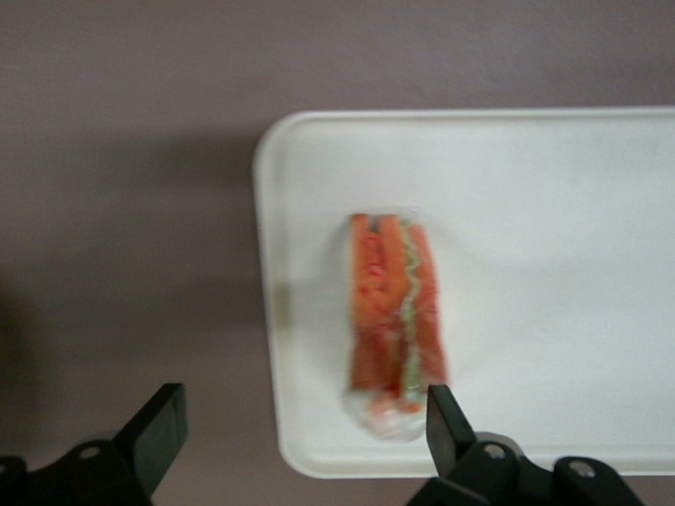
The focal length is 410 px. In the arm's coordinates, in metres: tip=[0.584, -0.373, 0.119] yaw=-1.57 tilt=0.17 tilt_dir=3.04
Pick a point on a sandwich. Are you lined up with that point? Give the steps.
Sandwich: at (397, 312)
Where the gripper would land: (323, 283)
Error right in the picture ≈ 0.039 m
Error up in the picture ≈ 0.015 m (measured in the arm's xy plane; from this camera angle, the point appears below the landing spot)
Picture right, in the arm's axes = (cos(yaw), sin(yaw)) = (cos(-1.57), sin(-1.57)) = (0.001, -1.000)
Picture up, in the arm's axes = (-sin(yaw), cos(yaw)) = (1.000, 0.001)
Move = error right * picture right + error up * picture up = 0.039 * (0.001, -1.000) + 0.015 * (1.000, 0.001) = (0.015, -0.039) m
Goal = tip + move = (0.584, -0.373) + (0.015, -0.039) = (0.599, -0.412) m
Distance to move = sqrt(0.015^2 + (-0.039)^2) = 0.042 m
Lined up (within 0.02 m)? 0.042 >= 0.02, so no
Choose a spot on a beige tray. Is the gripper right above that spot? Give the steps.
Beige tray: at (548, 211)
Where the gripper would land: (323, 283)
Error right in the picture ≈ 0.141 m
Error up in the picture ≈ 0.047 m
Picture right, in the arm's axes = (cos(yaw), sin(yaw)) = (cos(-1.57), sin(-1.57)) = (0.001, -1.000)
Picture up, in the arm's axes = (-sin(yaw), cos(yaw)) = (1.000, 0.001)
Move = error right * picture right + error up * picture up = 0.141 * (0.001, -1.000) + 0.047 * (1.000, 0.001) = (0.047, -0.141) m
Goal = tip + move = (0.584, -0.373) + (0.047, -0.141) = (0.631, -0.514) m
Distance to move = sqrt(0.047^2 + (-0.141)^2) = 0.149 m
Lined up (within 0.02 m)? 0.149 >= 0.02, so no
